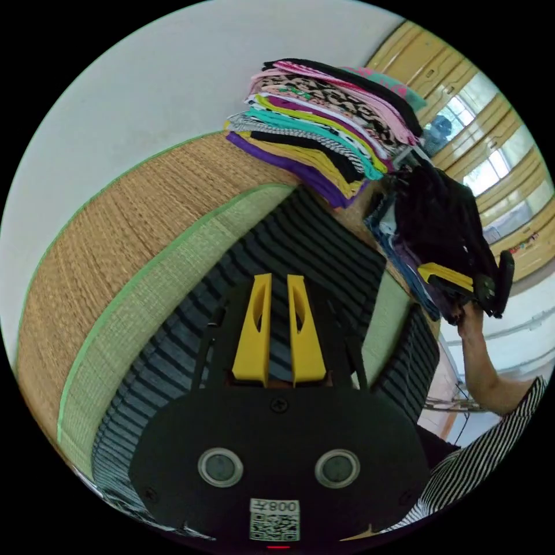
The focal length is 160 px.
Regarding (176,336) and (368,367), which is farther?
(368,367)

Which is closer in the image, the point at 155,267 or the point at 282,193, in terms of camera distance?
the point at 155,267

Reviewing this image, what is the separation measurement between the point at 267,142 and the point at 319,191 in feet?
0.57

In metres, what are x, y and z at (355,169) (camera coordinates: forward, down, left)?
(0.252, -0.221, -0.145)

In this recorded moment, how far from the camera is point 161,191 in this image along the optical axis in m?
0.23

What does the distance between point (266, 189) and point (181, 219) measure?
0.18 meters

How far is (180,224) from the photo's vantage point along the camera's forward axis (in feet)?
0.76

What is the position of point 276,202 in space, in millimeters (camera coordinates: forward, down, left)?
(307, -164, 10)

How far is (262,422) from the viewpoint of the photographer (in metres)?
0.04

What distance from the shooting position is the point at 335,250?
12.18 inches

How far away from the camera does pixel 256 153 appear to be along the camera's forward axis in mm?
326

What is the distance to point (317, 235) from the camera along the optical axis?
306 millimetres

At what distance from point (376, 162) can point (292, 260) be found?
0.26m

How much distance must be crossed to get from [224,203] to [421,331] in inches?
22.69

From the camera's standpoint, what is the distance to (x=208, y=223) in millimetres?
247

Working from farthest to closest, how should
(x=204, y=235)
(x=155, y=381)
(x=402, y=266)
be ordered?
(x=402, y=266), (x=204, y=235), (x=155, y=381)

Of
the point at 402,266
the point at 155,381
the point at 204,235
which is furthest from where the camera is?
the point at 402,266

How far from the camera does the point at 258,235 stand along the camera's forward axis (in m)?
0.26

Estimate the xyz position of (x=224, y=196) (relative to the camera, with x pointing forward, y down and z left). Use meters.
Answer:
(0.276, -0.166, 0.108)

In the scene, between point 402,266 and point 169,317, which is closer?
point 169,317

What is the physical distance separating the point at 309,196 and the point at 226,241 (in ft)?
0.69

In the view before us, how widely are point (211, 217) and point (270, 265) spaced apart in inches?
5.24

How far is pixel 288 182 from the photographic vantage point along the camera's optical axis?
34.6 centimetres
